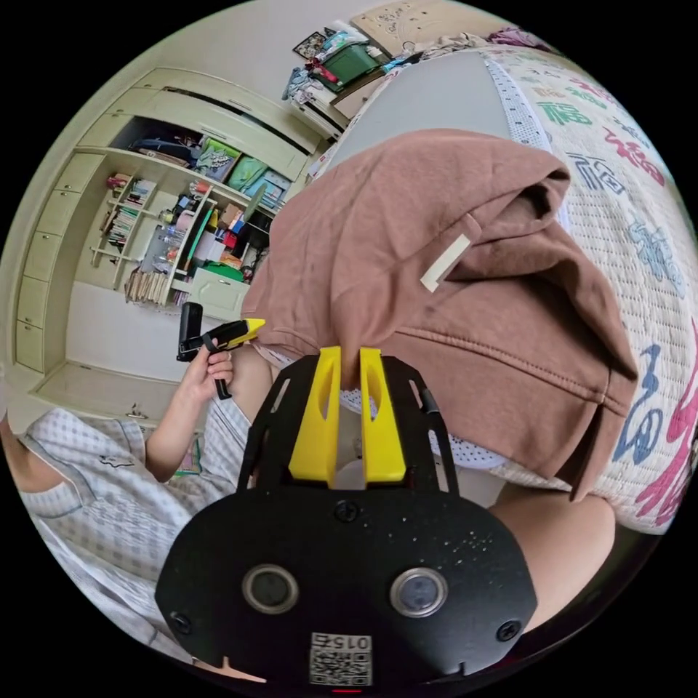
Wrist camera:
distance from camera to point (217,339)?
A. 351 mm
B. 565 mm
A
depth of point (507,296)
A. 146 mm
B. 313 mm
A
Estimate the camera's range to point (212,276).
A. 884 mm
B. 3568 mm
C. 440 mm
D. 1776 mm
D
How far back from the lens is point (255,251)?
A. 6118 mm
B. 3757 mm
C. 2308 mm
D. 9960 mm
C
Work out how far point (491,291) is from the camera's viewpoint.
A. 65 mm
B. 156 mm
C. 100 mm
B
